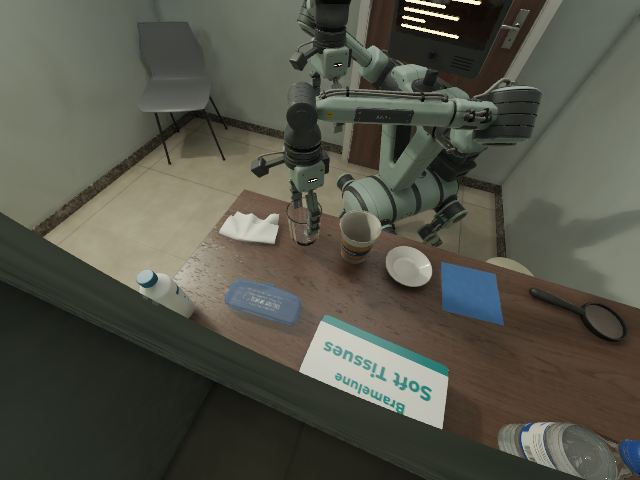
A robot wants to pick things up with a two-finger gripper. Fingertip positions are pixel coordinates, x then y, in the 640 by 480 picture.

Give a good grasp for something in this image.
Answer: [[336, 242], [375, 251]]

